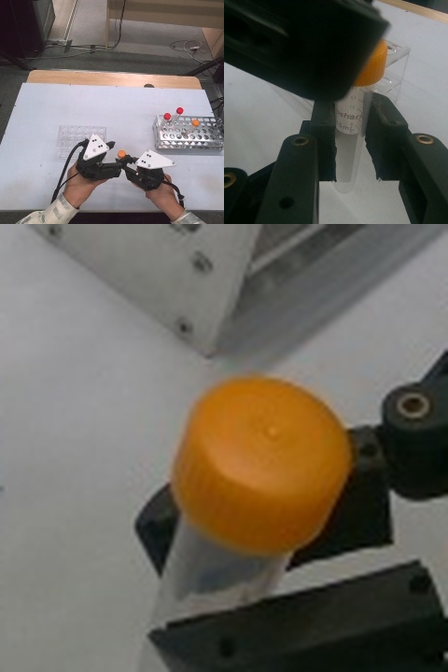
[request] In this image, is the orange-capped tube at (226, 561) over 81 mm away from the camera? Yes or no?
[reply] yes
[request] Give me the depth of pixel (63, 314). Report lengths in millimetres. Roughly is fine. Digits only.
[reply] 307
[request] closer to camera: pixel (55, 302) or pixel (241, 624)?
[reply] pixel (241, 624)
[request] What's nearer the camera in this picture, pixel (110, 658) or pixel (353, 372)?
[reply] pixel (110, 658)
